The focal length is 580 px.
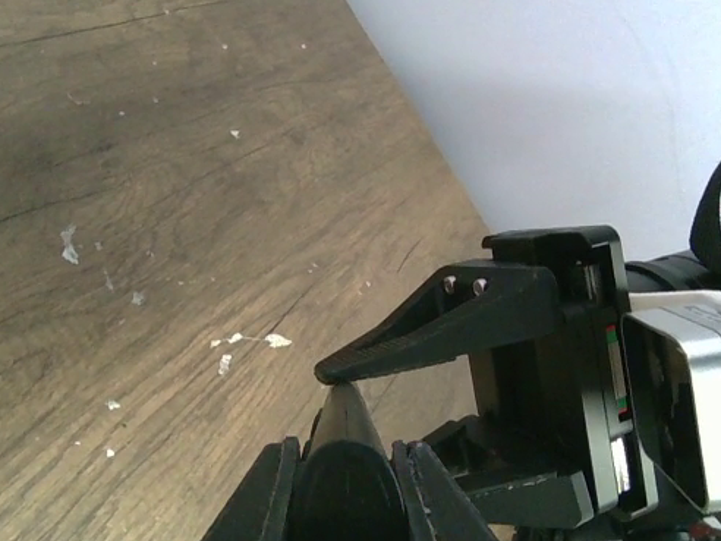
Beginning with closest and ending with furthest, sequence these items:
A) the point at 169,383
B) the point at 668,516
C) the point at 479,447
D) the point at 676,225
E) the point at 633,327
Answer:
the point at 633,327 < the point at 479,447 < the point at 169,383 < the point at 668,516 < the point at 676,225

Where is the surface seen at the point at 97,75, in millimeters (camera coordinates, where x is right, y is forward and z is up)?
(-169, 360, 125)

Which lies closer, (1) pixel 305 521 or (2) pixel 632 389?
(1) pixel 305 521

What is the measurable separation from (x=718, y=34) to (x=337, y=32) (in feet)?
1.315

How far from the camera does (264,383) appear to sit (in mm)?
373

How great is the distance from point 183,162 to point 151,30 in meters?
0.109

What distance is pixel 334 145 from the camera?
0.543 metres

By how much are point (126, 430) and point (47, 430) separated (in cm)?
4.0

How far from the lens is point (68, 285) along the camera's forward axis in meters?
0.296

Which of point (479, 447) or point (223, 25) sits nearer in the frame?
point (479, 447)

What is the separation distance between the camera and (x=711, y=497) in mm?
132

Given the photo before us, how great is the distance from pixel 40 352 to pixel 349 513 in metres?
0.256

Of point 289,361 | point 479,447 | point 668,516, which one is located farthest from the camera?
point 668,516

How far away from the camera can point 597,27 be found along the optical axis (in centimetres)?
64.2

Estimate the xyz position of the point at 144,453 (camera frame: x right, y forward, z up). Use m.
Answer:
(-0.113, 0.294, -0.095)

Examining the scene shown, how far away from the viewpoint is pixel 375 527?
6.8cm

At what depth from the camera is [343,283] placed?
0.475m

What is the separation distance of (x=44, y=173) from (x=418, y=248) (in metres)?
0.365

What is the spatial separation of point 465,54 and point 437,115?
82 millimetres

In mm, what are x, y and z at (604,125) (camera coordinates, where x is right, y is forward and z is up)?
(290, 687, 172)

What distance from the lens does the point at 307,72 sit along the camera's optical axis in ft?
1.811

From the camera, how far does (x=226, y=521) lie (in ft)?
0.216

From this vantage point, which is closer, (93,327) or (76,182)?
(93,327)
